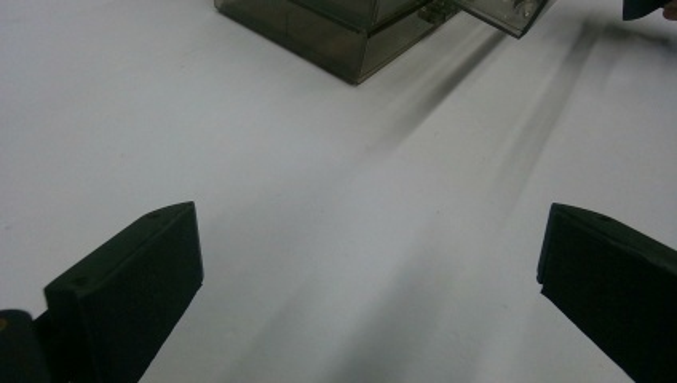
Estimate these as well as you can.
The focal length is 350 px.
Is the point at (316, 43) or is the point at (513, 23) the farther one from the camera?
the point at (316, 43)
The point at (462, 45) or the point at (460, 115): which one is farther away from the camera?
the point at (462, 45)
I want to know how far the point at (27, 80) is from the camera. No need to be exact. Write numbers in words.
nineteen centimetres
Need depth of the point at (245, 64) from the camera. No need to be exact. Write numbers in words.
twenty-three centimetres
How far away from the viewer does the point at (497, 93) sit? No need to be exact. Write numbers in words.
twenty-five centimetres
The point at (27, 80) to the point at (460, 115), how far? No need to be exact. Write numbers in words.
twenty-five centimetres
What is the distance between the point at (513, 23) and the point at (462, 45), measured point to point? No need to be exact. Write numbers in words.
fourteen centimetres
